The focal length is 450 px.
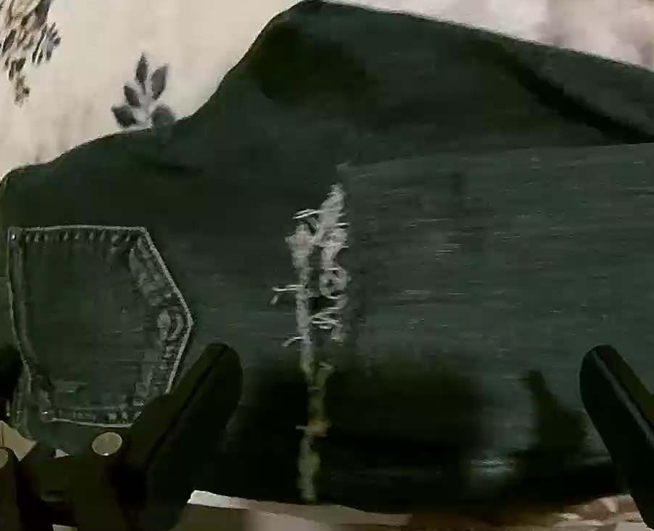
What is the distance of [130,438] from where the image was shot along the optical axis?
0.084 meters

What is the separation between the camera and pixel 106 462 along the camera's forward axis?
7.3 cm

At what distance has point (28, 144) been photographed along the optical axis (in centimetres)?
27.4

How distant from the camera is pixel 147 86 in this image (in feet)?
0.765

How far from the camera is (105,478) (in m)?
0.069

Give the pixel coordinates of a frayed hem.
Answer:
(318, 277)

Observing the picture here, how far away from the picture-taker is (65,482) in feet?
0.214

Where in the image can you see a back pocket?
(99,313)
